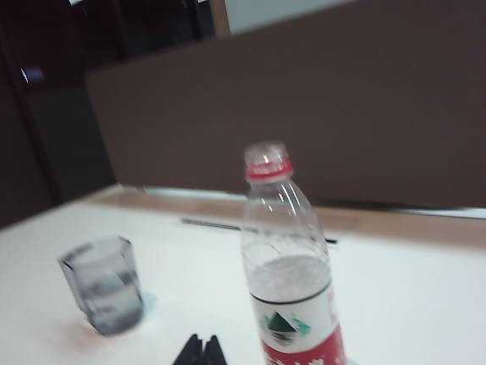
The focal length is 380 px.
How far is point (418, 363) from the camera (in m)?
0.35
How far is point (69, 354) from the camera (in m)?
0.47
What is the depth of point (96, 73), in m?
1.02
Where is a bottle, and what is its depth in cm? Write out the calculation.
Position in the image: (283, 240)
Edges: (248, 282), (330, 268)
Apparent span = √((330 - 248)² + (282 - 268)²) = 83 px
Actual span ≈ 5.8 cm
Distance from the camera = focal length × actual span / apparent span = 380 × 5.8 / 83 = 26.6 cm
